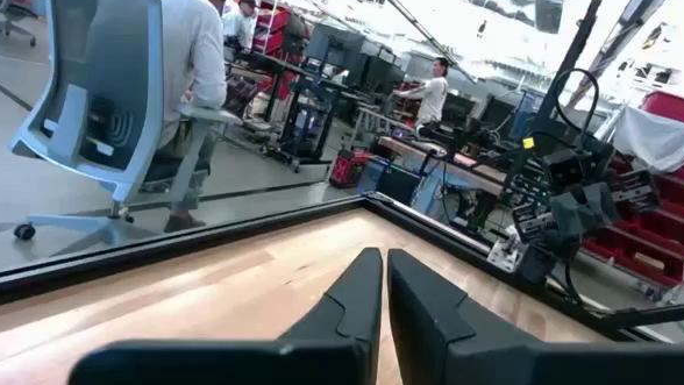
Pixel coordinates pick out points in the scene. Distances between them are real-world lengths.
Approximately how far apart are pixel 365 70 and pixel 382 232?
2.658 m

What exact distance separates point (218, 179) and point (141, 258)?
8.293 ft

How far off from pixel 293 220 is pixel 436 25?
155.26 inches

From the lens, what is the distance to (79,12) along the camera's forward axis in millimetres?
1056

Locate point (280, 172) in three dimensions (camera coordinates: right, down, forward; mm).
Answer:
(-566, -182, 3521)

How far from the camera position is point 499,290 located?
25.07 inches

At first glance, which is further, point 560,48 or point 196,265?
point 560,48

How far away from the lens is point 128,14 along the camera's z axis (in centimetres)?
101.2

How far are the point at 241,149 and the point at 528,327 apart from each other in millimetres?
3502

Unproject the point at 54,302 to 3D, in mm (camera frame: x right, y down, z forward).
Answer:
(-232, 89, 304)

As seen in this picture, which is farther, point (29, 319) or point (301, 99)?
point (301, 99)

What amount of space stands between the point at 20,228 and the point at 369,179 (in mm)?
2433

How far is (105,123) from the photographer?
1.123m

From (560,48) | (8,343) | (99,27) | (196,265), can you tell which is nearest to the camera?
(8,343)

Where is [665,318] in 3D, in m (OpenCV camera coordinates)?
(0.533, 0.206, 0.597)

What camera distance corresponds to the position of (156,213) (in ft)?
5.880

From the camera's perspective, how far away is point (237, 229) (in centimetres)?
50.2

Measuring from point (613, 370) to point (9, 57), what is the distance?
4.705 meters

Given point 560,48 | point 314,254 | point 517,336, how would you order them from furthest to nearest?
point 560,48 > point 314,254 > point 517,336

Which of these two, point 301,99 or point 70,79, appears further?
point 301,99

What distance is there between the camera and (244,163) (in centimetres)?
337.3

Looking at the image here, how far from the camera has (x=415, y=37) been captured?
4.011 m

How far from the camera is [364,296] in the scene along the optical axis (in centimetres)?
7.3
